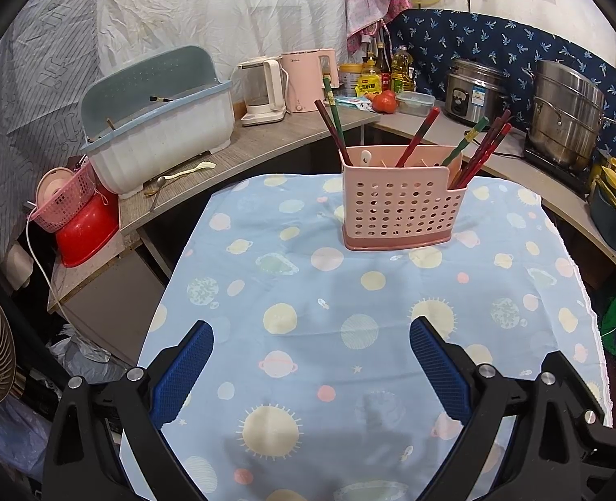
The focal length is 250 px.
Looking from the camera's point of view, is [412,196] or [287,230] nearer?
[412,196]

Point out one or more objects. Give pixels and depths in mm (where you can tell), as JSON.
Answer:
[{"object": "pink perforated utensil holder", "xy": [403, 203], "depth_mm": 319}, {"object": "blue planet-print cloth", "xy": [309, 350], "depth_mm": 287}, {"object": "white spoon handle", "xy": [365, 157], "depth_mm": 296}, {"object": "red basin", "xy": [86, 232]}, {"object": "dish-drainer tub", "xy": [159, 122], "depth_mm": 432}, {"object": "curved counter", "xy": [269, 138], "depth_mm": 623}]

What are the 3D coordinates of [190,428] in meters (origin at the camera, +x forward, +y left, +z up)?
(0.218, 0.139, -0.212)

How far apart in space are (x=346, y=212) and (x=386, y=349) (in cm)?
19.3

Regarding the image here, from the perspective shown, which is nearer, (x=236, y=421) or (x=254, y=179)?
(x=236, y=421)

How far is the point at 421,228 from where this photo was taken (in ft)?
1.164

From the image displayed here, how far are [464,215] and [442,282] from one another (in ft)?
0.567

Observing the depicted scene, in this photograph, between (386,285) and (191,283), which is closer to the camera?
(386,285)

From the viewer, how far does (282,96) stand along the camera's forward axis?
2.229 ft

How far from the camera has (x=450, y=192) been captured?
0.999 ft

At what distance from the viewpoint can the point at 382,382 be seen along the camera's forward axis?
0.245 m

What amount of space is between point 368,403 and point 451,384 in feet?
0.673

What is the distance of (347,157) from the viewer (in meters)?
0.317

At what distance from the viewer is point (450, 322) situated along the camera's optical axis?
28.0 cm

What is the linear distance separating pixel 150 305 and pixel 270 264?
1.550 ft

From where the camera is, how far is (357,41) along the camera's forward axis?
2.979ft

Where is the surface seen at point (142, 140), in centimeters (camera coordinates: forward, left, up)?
(43.0, 37.2, 24.4)

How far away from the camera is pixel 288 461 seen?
0.631ft
